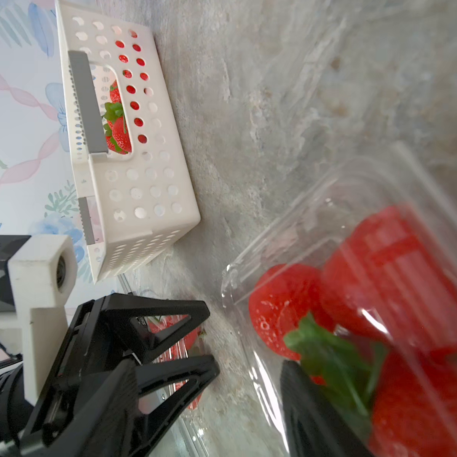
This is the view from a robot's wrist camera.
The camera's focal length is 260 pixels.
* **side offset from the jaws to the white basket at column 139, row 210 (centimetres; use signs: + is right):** -5.9
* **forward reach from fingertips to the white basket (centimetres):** 12.0
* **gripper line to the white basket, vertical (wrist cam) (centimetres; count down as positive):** -1.1
